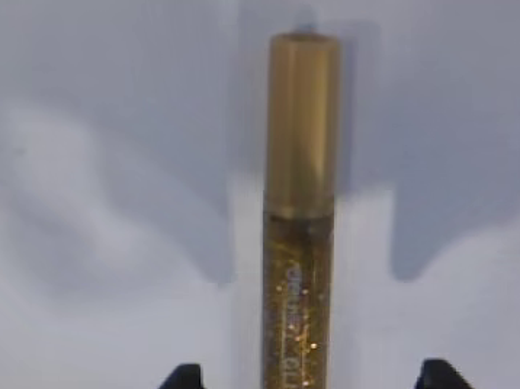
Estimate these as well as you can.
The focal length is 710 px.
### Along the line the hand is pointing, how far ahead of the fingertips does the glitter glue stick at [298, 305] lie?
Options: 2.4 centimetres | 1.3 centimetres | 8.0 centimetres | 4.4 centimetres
2.4 centimetres

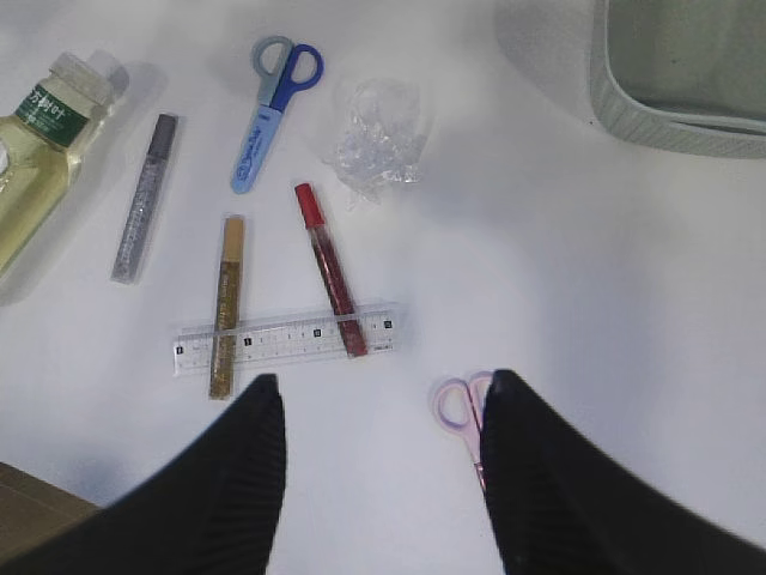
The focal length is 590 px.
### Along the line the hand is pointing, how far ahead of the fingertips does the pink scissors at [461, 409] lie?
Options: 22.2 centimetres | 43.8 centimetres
22.2 centimetres

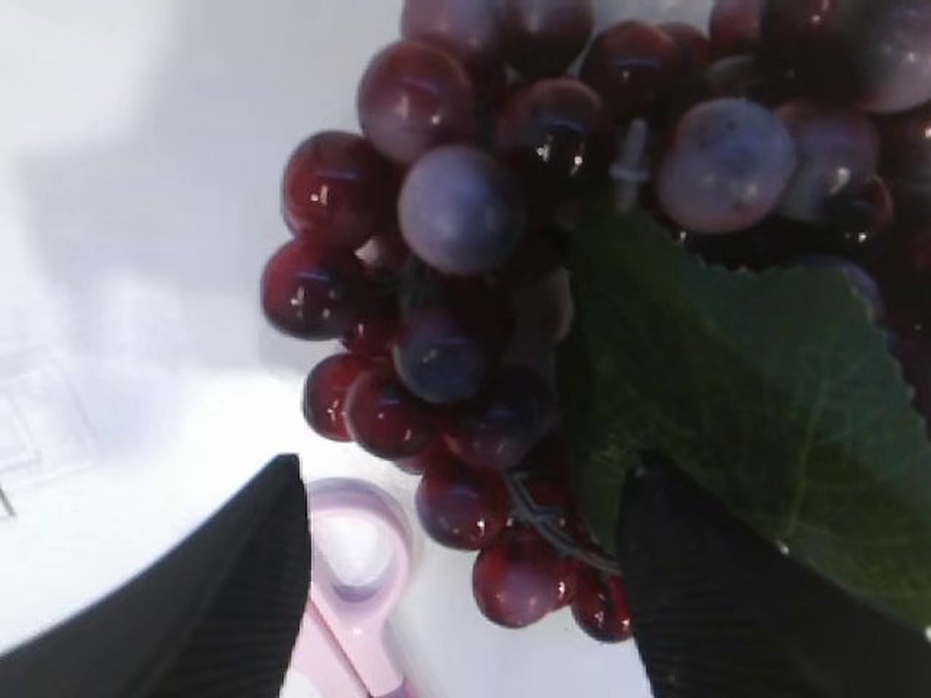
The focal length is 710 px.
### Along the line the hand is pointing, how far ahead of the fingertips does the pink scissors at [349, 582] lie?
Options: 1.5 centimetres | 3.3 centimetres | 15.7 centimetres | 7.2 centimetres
3.3 centimetres

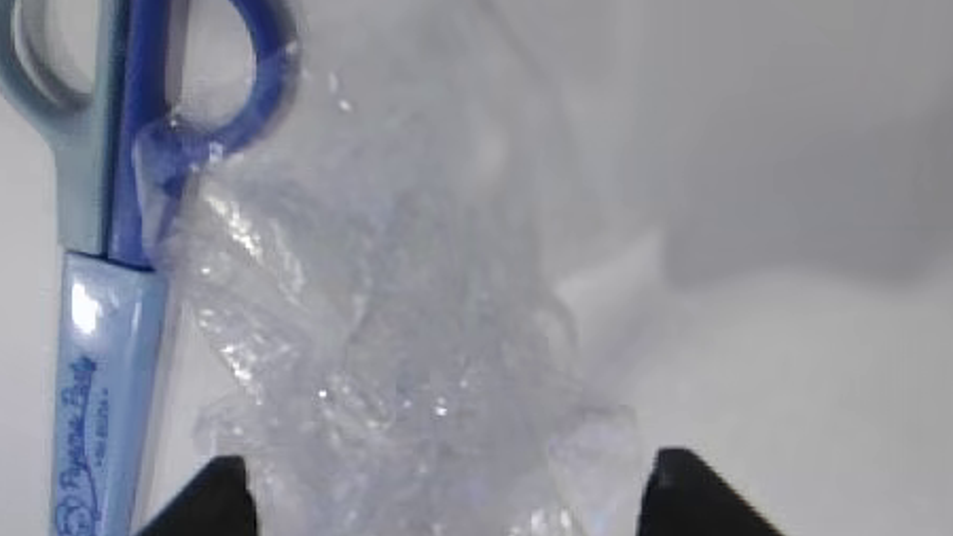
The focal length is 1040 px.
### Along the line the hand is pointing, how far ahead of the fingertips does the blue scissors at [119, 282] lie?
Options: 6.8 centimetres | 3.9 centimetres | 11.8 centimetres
6.8 centimetres

